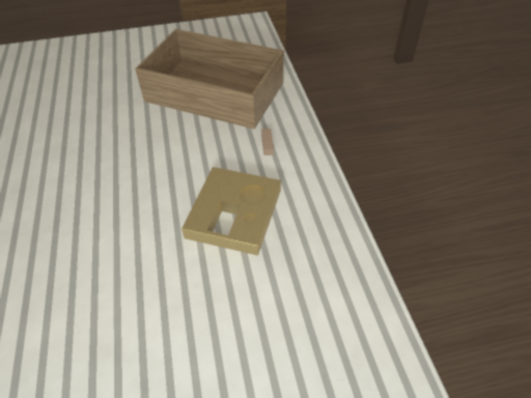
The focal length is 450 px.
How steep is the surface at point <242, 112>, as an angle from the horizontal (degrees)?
90 deg
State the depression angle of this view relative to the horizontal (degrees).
50 deg
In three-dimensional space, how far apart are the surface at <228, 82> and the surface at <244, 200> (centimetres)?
38.4 centimeters
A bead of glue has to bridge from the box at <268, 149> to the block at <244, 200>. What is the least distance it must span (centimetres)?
8.0 centimeters
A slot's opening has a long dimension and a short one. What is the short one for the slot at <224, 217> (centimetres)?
3.7 centimeters
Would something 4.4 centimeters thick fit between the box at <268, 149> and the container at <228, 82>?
no
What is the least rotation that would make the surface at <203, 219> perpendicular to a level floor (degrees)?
90 deg
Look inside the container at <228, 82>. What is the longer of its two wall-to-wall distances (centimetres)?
26.3 centimeters
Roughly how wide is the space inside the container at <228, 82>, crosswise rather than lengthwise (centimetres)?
16.6 centimeters
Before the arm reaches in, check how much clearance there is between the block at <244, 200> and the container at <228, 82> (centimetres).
15.3 centimeters
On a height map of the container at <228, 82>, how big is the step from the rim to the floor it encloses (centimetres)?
8.1 centimeters
